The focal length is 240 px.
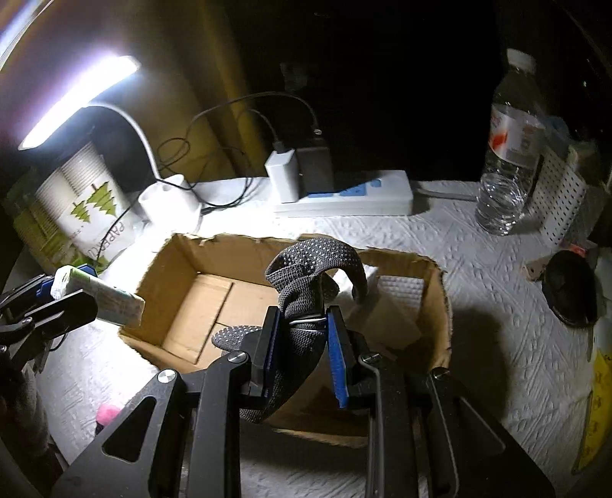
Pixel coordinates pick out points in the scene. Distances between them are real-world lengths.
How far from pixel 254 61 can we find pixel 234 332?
429 millimetres

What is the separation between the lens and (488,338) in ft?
0.516

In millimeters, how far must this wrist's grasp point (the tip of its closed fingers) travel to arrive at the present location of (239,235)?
107

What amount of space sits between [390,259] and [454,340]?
0.104m

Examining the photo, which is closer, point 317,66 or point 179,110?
point 317,66

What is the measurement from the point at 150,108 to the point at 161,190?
0.698 ft

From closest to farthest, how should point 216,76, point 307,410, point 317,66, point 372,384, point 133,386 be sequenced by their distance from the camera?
point 372,384
point 307,410
point 133,386
point 317,66
point 216,76

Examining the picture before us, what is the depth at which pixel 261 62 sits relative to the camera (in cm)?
31.3

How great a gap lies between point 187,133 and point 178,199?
18.9 cm

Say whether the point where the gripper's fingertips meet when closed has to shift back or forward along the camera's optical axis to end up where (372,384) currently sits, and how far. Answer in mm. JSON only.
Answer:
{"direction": "back", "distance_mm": 60}

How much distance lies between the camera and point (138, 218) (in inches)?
14.23

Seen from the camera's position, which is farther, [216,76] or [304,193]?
[216,76]

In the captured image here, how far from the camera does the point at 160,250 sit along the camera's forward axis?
21.9 centimetres

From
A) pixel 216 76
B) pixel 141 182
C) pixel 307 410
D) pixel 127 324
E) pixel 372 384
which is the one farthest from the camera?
pixel 141 182

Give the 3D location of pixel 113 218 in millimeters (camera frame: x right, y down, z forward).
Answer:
(-325, -55, 303)

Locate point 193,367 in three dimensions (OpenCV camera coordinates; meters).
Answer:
(-0.108, 0.114, 0.192)

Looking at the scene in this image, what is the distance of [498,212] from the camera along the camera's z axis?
0.210m

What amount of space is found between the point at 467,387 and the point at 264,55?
52.9 centimetres

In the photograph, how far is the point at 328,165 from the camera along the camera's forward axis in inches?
10.46

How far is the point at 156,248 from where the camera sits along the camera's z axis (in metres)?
0.322

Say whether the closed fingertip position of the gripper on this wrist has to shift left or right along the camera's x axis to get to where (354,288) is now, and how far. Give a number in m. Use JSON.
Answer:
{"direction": "right", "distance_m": 0.029}

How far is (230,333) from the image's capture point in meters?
0.140

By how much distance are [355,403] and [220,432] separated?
0.044 metres

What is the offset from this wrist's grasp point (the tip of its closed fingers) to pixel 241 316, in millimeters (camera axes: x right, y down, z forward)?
(-65, 31, 99)

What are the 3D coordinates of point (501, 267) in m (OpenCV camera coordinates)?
(0.227, 0.020, 0.198)

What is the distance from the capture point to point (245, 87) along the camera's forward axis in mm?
351

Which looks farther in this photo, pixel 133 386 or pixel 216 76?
pixel 216 76
